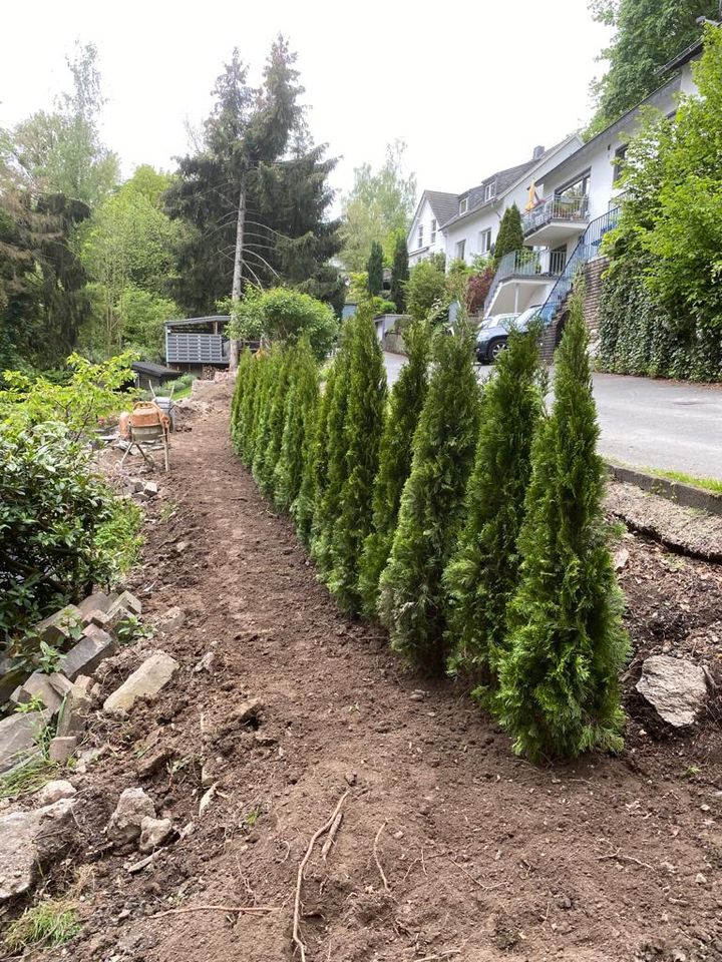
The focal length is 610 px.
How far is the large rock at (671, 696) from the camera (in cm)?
234.0
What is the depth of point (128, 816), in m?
2.445
